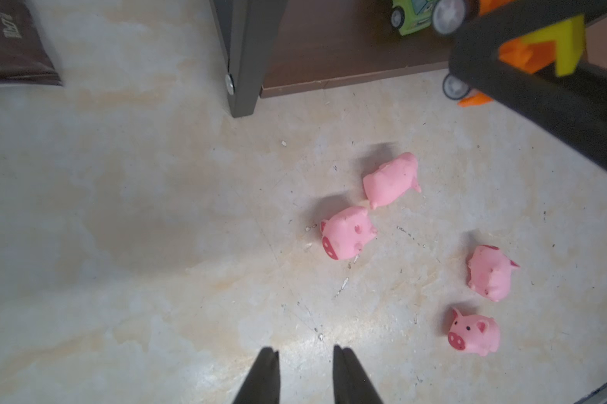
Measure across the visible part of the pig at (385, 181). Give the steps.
True size ≈ 4.1 cm
Opposite edges: (364, 190), (417, 170)
Size in pixels = √((417 − 364)² + (190 − 170)²) = 57 px
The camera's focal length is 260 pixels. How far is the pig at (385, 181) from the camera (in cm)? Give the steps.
Depth = focal length × true size ÷ size in pixels = 260 × 4.1 ÷ 57 = 18.7 cm
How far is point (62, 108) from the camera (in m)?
0.154
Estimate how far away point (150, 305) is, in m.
0.164
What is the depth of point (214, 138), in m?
0.180
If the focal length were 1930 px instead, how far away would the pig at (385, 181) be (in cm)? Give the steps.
Depth = focal length × true size ÷ size in pixels = 1930 × 4.1 ÷ 57 = 138.8 cm
